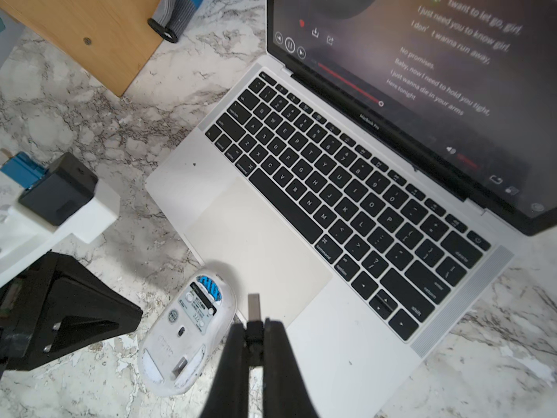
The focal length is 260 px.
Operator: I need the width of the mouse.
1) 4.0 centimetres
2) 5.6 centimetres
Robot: 2
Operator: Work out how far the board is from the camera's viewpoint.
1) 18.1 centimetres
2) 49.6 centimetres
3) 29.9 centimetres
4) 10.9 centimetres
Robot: 3
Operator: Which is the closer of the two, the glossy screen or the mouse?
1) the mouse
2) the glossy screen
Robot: 2
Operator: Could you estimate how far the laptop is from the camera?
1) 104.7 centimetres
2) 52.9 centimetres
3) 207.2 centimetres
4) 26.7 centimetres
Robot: 4
